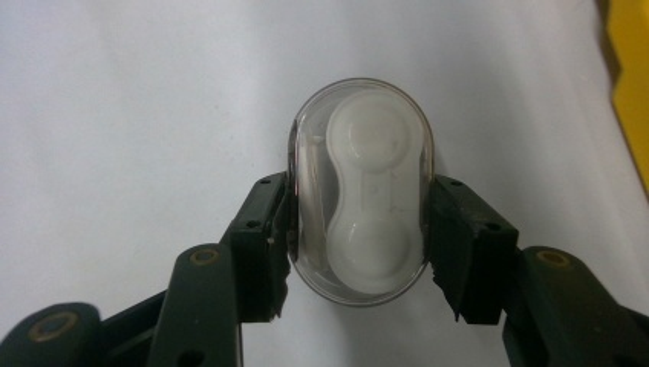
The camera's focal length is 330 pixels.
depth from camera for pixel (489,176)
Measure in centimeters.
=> 13.1 centimetres.
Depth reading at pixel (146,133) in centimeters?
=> 13.2 centimetres.
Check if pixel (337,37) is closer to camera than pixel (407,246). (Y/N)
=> N.
